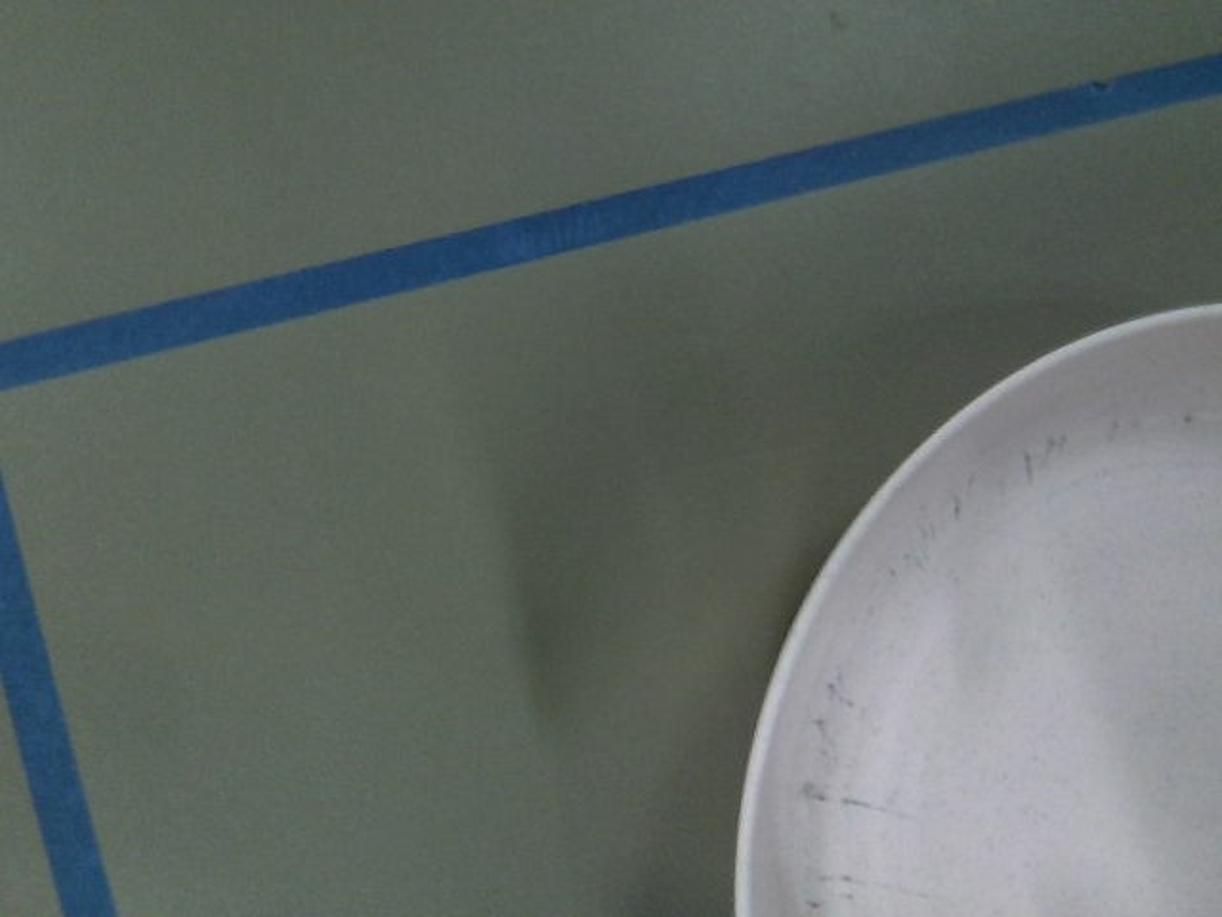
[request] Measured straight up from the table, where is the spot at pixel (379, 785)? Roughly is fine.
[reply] 0 inches.
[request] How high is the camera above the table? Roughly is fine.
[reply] 8 inches.
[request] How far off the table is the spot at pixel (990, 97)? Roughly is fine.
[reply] 0 inches.
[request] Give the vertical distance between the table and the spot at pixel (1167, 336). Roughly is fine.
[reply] 1 inch.
